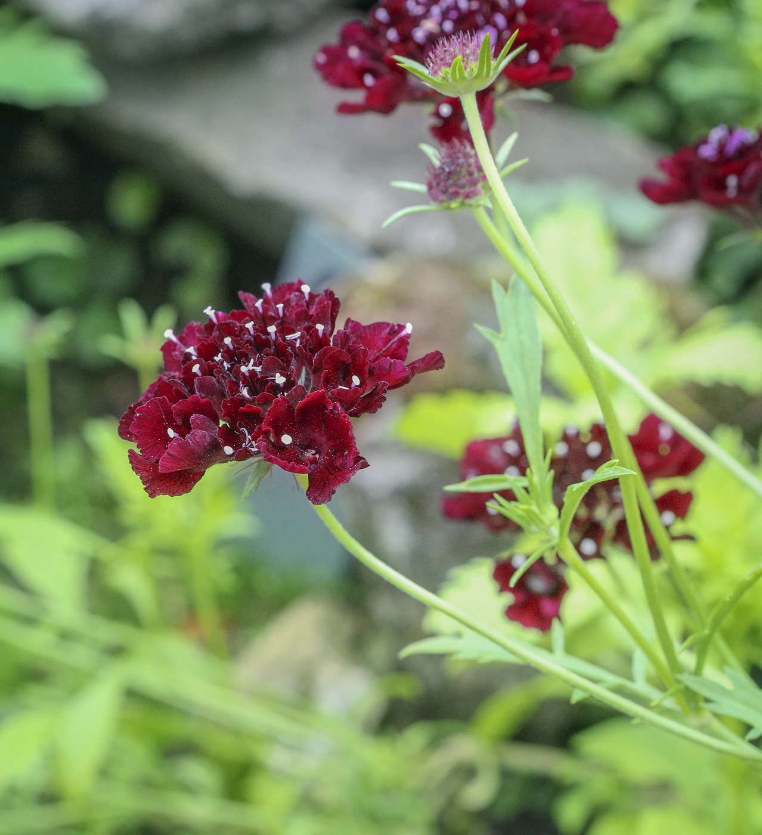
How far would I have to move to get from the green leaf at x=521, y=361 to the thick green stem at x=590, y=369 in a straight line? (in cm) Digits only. 2.9
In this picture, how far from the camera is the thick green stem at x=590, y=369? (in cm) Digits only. 18.1
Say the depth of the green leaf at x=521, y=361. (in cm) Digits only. 20.9
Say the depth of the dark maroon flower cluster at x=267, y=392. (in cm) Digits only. 18.9
